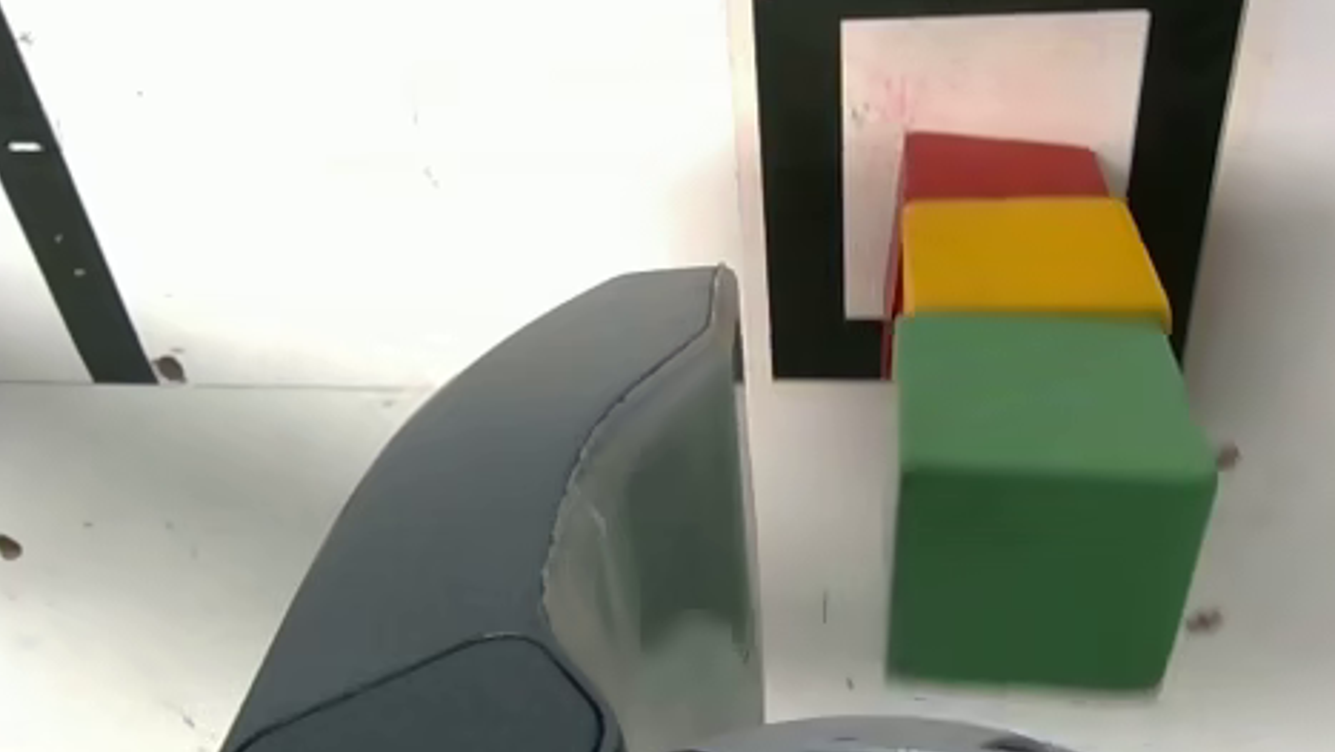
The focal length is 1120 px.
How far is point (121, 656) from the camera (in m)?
0.371
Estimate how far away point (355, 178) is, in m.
0.262
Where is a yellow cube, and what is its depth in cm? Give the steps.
Position in the image: (976, 253)
Opposite edges: (906, 248), (1151, 265)
Apparent size = sqrt((1151 - 906)^2 + (265 - 248)^2) = 246 px
Physical size ≈ 4.0 cm
Distance = focal length * physical size / apparent size = 1120 * 4.0 / 246 = 18.2 cm
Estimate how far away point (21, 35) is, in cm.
25.3
